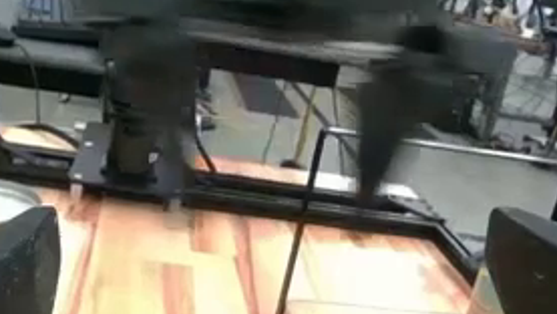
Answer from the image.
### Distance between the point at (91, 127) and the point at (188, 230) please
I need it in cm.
~23.8 centimetres

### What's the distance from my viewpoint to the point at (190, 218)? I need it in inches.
~27.2 inches

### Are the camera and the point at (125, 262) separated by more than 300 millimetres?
yes

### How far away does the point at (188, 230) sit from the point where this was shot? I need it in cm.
~65.9 centimetres

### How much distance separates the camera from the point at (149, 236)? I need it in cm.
~63.1 centimetres

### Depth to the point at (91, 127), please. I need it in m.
~0.812 metres

